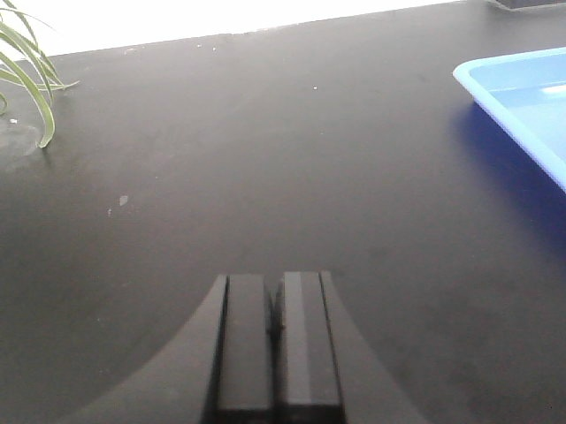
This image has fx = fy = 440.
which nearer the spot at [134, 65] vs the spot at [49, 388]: The spot at [49, 388].
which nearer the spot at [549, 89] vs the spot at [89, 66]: The spot at [549, 89].
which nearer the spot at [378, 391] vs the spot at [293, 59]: The spot at [378, 391].
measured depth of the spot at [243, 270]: 30.1cm.
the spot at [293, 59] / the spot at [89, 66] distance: 34.1cm.
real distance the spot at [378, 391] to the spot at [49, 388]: 24.0cm.
